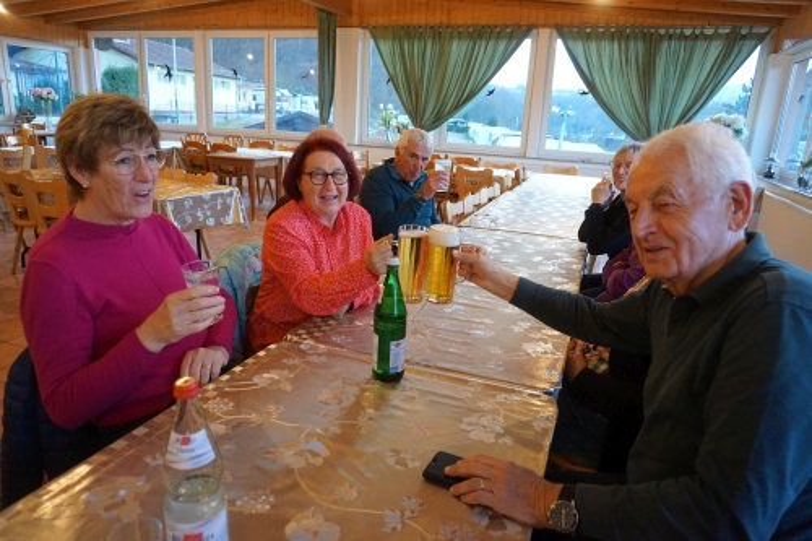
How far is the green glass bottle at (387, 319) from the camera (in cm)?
124.8
